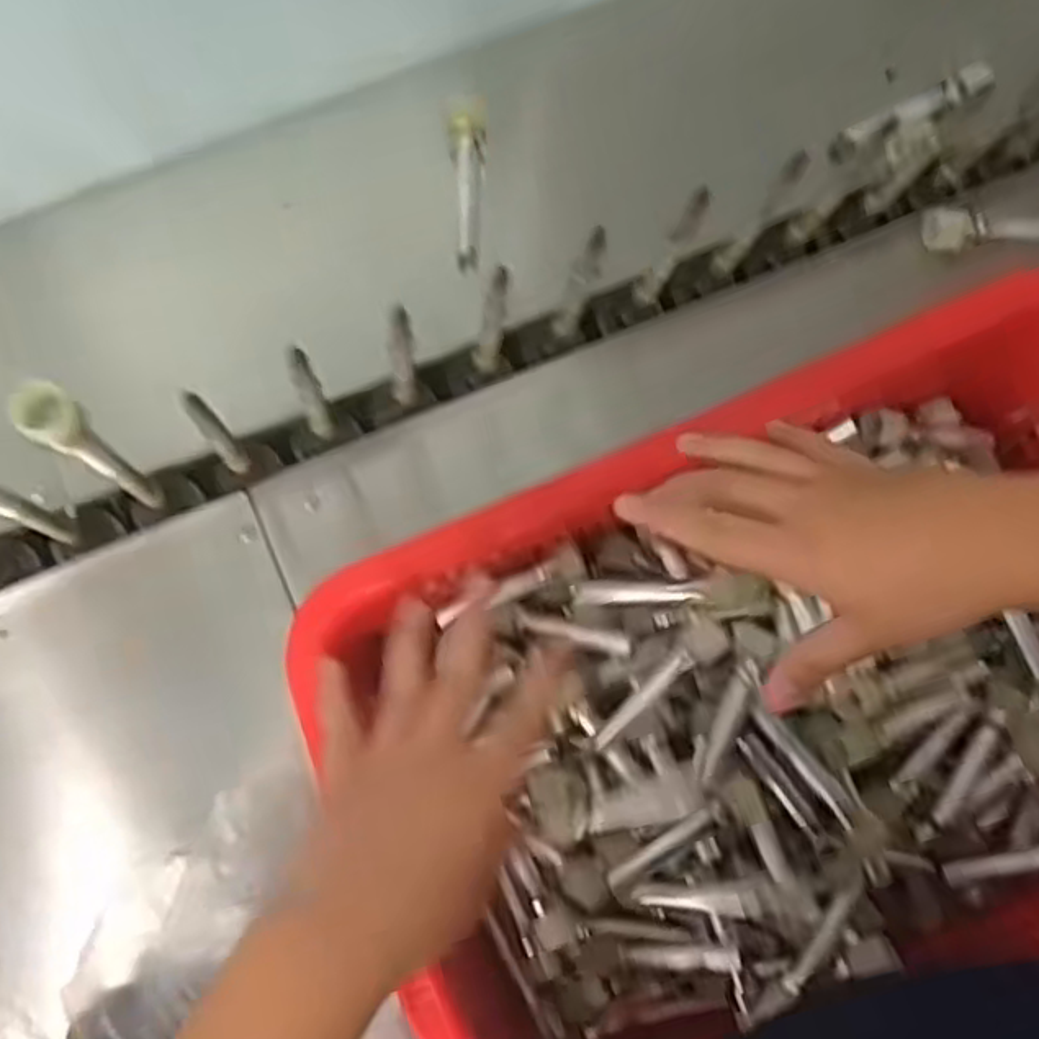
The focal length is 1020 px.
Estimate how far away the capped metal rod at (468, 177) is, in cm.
63.6
